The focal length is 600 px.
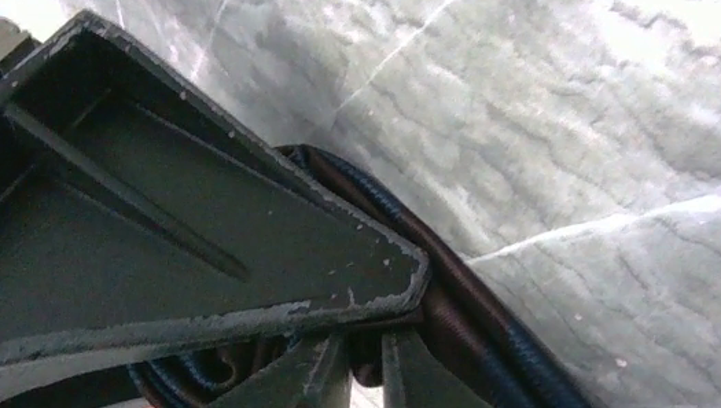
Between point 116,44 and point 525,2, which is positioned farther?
point 116,44

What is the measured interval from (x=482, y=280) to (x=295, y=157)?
54mm

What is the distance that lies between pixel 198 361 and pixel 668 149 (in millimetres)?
103

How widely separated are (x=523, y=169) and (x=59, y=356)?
0.08 meters

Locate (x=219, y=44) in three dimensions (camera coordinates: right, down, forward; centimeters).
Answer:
(-3.5, -4.0, 15.5)

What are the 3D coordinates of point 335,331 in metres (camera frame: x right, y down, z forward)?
(-0.005, 0.026, 0.120)

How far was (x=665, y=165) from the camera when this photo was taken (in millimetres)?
73

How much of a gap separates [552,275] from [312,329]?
4.7cm

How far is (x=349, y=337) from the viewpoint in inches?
4.83

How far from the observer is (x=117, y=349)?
103mm

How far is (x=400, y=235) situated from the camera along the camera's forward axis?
4.90 inches

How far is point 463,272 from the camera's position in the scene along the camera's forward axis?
119mm

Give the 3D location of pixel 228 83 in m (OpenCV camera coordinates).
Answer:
(-0.035, -0.032, 0.163)

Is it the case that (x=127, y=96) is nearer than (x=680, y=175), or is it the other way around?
(x=680, y=175)

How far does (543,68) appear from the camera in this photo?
0.265ft

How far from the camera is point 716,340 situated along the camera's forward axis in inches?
3.14

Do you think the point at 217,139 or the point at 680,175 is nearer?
the point at 680,175

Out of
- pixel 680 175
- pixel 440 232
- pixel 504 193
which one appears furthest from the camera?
pixel 440 232

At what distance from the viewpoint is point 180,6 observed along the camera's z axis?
16.1 cm

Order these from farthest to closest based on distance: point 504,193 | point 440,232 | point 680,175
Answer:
point 440,232 → point 504,193 → point 680,175

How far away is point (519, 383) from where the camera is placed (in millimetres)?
112

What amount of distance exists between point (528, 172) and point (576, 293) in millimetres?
23

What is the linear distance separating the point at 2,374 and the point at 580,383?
0.325 ft
